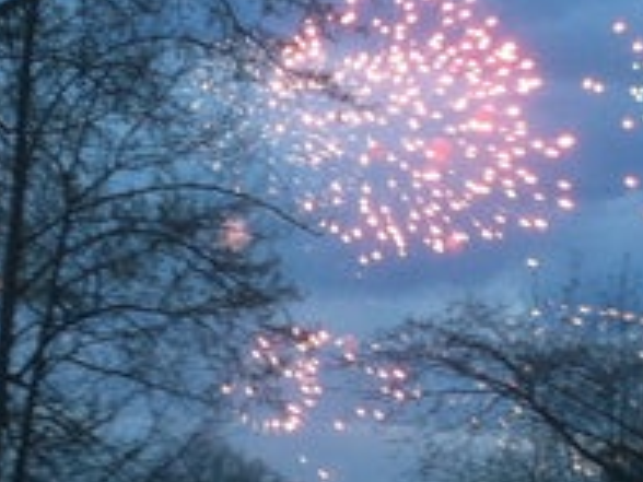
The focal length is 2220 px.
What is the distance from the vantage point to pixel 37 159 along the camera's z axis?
78.9 feet

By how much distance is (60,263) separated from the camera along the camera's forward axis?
87.0ft

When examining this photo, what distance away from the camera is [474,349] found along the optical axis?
38.5 metres

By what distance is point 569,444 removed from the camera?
39.5m

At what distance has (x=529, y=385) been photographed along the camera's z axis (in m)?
38.9

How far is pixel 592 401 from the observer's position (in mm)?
39791

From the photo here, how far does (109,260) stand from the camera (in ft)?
83.5

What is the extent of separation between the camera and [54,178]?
25151 mm
